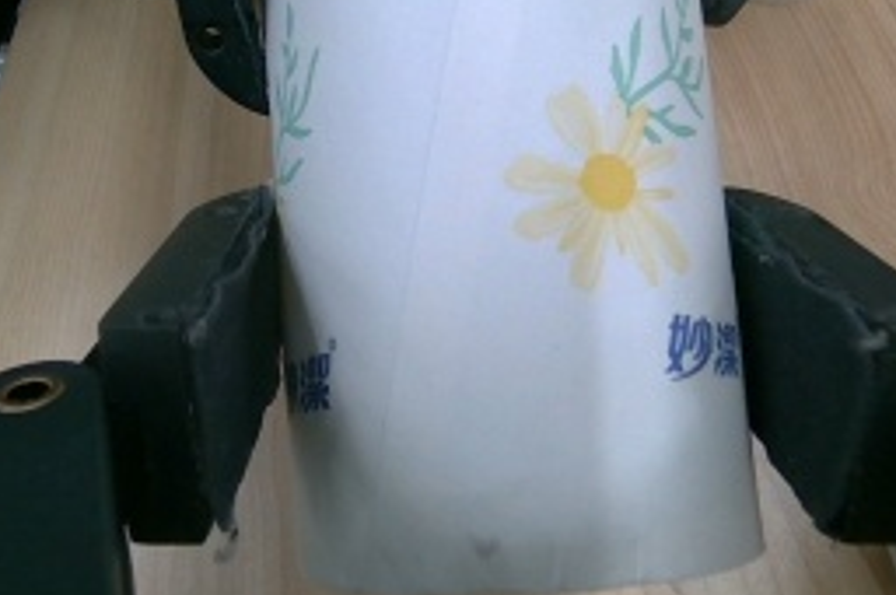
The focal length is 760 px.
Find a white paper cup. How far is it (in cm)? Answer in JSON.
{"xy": [512, 383], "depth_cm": 6.7}
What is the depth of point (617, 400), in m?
0.067
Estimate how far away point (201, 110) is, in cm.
28.1
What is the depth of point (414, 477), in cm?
6.7
